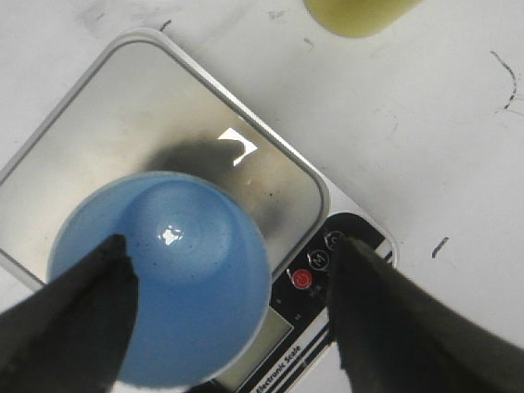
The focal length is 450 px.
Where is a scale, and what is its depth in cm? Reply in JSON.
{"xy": [145, 111], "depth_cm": 23.3}
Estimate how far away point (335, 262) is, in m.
0.122
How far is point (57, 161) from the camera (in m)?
0.232
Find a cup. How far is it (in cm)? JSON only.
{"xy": [196, 250], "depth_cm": 21.2}
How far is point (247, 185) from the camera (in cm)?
23.7
